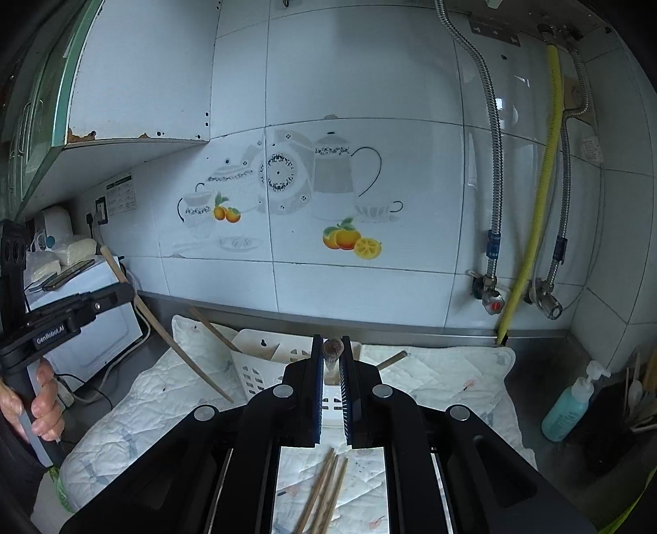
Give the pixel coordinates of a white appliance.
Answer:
(95, 328)

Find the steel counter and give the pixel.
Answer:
(545, 361)

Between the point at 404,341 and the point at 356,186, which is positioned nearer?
the point at 356,186

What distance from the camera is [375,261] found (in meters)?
0.427

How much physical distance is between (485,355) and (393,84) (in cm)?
50.5

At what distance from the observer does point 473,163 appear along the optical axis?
1.059ft

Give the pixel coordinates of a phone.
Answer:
[67,274]

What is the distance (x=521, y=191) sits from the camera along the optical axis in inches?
12.32

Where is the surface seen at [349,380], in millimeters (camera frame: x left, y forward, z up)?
(-8, 86, -37)

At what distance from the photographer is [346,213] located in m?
0.406

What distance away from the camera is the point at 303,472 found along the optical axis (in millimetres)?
290

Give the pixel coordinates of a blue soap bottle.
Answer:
(568, 407)

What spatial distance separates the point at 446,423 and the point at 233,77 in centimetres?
55.9

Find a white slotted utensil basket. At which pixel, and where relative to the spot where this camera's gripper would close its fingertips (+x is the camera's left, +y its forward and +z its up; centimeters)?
(262,361), offset (9.2, 20.4, -7.8)

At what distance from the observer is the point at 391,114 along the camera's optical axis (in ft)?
1.069

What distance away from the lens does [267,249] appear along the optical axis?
0.466m

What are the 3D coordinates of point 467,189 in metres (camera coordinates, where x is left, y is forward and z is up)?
(-0.224, 0.342, 0.143)

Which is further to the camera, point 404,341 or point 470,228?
point 404,341

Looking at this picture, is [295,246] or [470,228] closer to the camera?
[470,228]

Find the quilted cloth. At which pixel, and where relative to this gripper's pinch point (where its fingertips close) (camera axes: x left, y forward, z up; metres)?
(442, 378), offset (-0.225, 0.304, -0.159)

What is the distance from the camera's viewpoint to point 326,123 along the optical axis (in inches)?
13.96

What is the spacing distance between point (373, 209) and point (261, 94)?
291mm

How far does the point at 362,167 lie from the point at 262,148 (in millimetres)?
179
